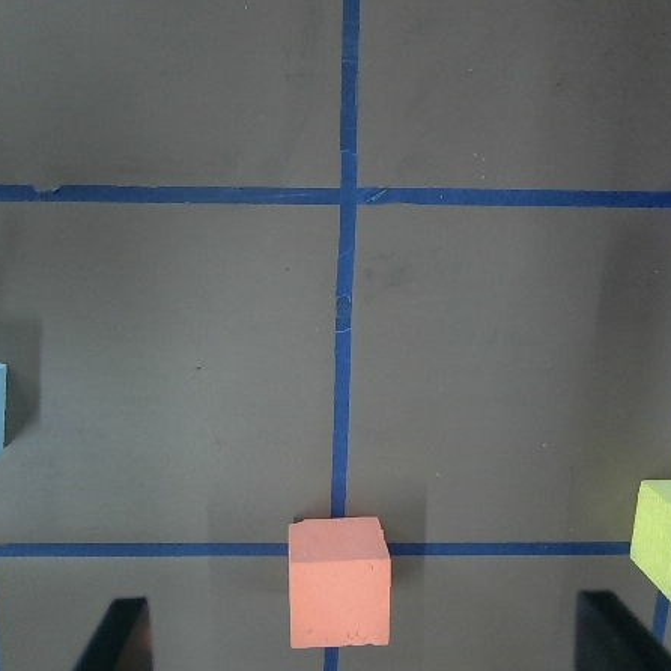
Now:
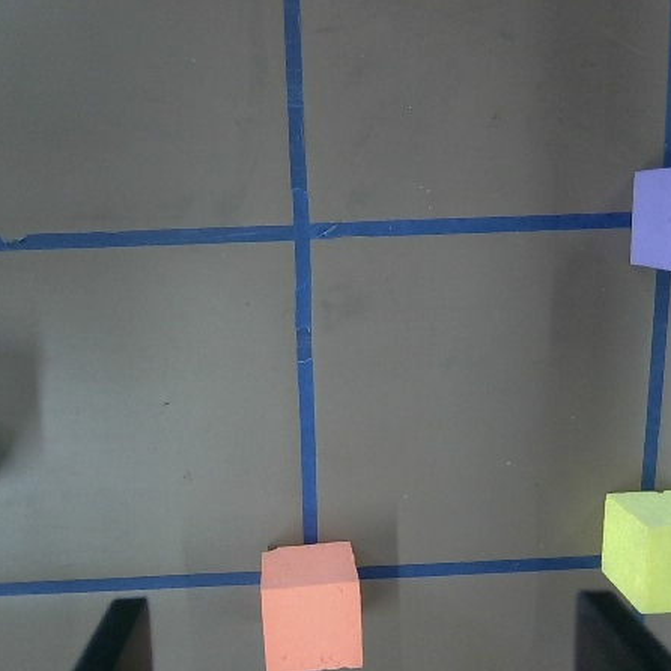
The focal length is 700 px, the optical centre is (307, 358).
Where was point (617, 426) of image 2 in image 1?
[658, 412]
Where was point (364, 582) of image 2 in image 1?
[393, 560]
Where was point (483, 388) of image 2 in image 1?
[525, 368]
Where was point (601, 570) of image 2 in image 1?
[630, 558]
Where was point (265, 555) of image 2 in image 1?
[292, 527]
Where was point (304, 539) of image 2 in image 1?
[332, 512]
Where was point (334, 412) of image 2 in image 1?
[370, 385]
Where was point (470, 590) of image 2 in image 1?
[496, 571]
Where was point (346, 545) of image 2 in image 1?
[375, 521]
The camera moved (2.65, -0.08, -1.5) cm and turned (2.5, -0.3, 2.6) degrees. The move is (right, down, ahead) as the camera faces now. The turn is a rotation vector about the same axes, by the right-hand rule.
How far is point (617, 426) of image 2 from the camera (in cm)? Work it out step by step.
Same point in image 1: (658, 412)
Lens distortion: small
Without the rotation = (658, 412) rotated by (-2.5, 0.3, -2.6) degrees = (667, 427)
Shift in x = 667 - 617 = 50 px
Pixels from centre = 667 - 307 = 360 px
Depth = (focal length * move right - pixels from centre * move ahead) / shift = (700 * 2.65 - 360 * (-1.5)) / 50 = (1855 - (-540)) / 50 = 2395 / 50 = 47.9 cm
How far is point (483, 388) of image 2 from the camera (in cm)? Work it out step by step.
Same point in image 1: (525, 368)
Lens distortion: small
Without the rotation = (525, 368) rotated by (-2.5, 0.3, -2.6) degrees = (530, 389)
Shift in x = 530 - 483 = 47 px
Pixels from centre = 530 - 307 = 223 px
Depth = (focal length * move right - pixels from centre * move ahead) / shift = (700 * 2.65 - 223 * (-1.5)) / 47 = (1855 - (-334.5)) / 47 = 2189.5 / 47 = 46.6 cm
